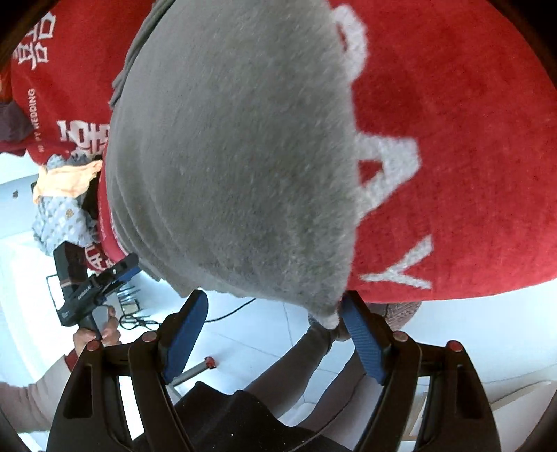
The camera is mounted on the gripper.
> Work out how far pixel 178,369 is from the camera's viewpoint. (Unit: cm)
Depth: 6.7cm.
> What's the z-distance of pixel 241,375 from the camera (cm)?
It's about 114.1cm away.
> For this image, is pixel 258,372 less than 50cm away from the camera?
No.
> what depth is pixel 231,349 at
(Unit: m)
That's 1.154m.
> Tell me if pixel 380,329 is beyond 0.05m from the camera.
Yes.
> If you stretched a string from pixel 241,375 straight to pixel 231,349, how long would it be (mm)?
Roughly 207mm in a straight line.
